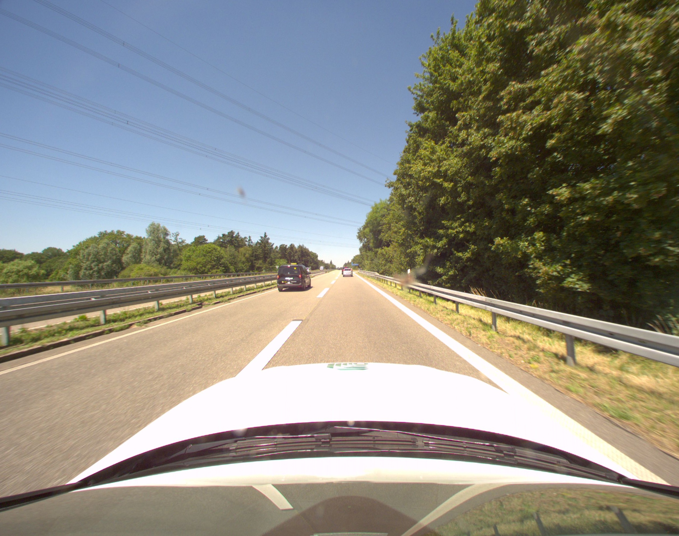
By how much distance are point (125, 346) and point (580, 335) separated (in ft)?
26.2

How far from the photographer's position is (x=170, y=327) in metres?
6.98

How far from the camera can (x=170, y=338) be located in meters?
5.88

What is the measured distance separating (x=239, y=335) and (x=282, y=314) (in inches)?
107

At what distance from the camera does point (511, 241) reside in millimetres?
7509

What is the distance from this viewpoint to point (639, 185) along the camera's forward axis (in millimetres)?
4346

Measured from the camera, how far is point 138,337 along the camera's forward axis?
19.4 feet

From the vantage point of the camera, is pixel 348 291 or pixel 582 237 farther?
pixel 348 291

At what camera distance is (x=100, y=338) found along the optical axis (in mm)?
5951

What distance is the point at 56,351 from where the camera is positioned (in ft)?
16.1

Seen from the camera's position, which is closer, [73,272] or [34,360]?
[34,360]

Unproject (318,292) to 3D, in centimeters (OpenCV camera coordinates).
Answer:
(-170, 172, 1688)

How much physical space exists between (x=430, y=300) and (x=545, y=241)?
5.09m

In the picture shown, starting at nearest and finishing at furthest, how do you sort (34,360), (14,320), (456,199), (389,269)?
(34,360) < (14,320) < (456,199) < (389,269)

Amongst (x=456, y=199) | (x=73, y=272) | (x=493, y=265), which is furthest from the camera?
(x=73, y=272)

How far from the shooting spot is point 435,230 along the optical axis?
472 inches

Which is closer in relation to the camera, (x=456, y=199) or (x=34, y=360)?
(x=34, y=360)

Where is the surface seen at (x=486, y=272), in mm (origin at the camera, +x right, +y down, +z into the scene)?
(6020, 271, 10786)

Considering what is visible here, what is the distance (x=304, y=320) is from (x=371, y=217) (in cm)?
4057

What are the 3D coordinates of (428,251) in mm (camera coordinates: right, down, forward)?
(3988, -677, 11988)

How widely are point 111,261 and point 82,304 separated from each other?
89521mm

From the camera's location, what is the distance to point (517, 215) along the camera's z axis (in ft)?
23.8

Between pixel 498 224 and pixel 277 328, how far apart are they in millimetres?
7607
